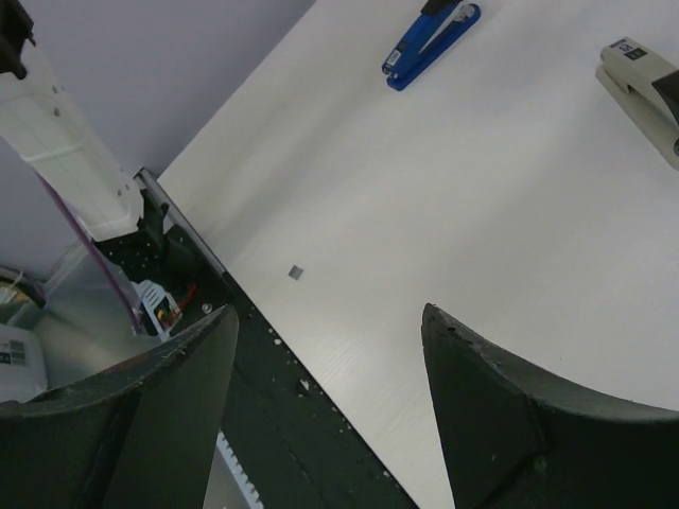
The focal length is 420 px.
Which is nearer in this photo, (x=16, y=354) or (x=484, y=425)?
(x=484, y=425)

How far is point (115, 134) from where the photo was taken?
732 mm

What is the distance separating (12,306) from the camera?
74.3cm

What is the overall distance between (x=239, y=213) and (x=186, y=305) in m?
0.150

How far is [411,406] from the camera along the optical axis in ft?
1.245

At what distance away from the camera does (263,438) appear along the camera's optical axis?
1.411 feet

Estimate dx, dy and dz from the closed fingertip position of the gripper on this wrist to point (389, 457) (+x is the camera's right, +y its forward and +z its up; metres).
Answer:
(0.049, 0.220, -0.158)

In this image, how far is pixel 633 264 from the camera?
0.343 m

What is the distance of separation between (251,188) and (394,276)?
0.281m

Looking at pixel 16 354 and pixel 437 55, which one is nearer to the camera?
pixel 437 55

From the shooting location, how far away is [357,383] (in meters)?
0.413

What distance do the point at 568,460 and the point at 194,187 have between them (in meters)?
0.700

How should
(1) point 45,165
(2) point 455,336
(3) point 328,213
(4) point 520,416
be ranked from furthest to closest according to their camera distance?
(3) point 328,213 → (1) point 45,165 → (2) point 455,336 → (4) point 520,416

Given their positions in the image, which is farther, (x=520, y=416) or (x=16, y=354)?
(x=16, y=354)

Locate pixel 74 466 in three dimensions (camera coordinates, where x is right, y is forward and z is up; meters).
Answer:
(-0.036, 0.055, -0.028)

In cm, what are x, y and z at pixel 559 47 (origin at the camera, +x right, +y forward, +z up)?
(25.1, 46.8, 24.0)

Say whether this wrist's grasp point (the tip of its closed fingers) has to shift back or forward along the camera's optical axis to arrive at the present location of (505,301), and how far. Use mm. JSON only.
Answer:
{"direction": "forward", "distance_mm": 231}

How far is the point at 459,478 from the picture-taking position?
0.103 metres

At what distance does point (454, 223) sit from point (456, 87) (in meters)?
0.192

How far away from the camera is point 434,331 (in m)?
0.129

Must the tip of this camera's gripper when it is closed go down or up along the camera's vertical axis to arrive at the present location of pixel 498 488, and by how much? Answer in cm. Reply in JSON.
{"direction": "down", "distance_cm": 2.5}

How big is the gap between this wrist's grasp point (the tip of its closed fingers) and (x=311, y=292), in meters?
0.338

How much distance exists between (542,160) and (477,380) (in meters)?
0.394

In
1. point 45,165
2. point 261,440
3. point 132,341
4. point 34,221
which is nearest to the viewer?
point 45,165

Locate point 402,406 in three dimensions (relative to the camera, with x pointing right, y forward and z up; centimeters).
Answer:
(5.8, 38.3, -13.7)

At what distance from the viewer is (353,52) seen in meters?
0.638

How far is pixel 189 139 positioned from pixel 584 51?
0.674 metres
